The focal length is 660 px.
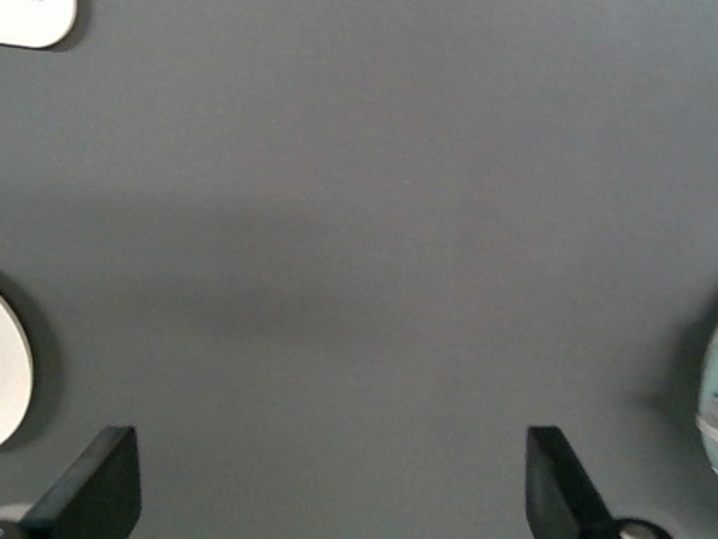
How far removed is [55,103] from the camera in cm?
53.6

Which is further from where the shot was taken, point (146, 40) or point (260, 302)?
point (260, 302)

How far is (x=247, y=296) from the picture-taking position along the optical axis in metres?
0.573

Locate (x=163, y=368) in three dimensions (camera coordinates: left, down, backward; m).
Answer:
(0.176, 0.088, -0.605)

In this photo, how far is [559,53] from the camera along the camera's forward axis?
1.572 ft

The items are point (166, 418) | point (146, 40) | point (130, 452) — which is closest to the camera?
point (130, 452)

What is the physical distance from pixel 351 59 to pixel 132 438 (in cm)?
38.8

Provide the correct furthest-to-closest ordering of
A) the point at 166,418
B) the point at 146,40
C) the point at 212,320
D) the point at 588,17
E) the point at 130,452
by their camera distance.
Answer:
the point at 166,418 > the point at 212,320 > the point at 146,40 > the point at 588,17 > the point at 130,452

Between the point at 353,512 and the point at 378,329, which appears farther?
the point at 353,512

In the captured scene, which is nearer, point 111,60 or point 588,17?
point 588,17

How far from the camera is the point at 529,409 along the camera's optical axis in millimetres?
577

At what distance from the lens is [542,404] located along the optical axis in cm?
57.3

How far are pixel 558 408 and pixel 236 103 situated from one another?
1.213 feet

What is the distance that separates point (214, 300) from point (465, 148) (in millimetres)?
250

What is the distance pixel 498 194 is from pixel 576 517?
0.421 m

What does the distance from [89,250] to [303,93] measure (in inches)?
9.26

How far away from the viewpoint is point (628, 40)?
0.471 metres

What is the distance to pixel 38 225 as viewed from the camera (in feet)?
1.883

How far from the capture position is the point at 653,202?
1.665ft

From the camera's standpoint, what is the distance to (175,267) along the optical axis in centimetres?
57.1

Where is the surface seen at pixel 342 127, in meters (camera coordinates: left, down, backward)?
(0.013, -0.112, -0.516)

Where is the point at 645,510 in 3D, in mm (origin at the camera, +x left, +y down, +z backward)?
(-252, 212, -596)

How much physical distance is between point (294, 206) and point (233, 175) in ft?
0.185
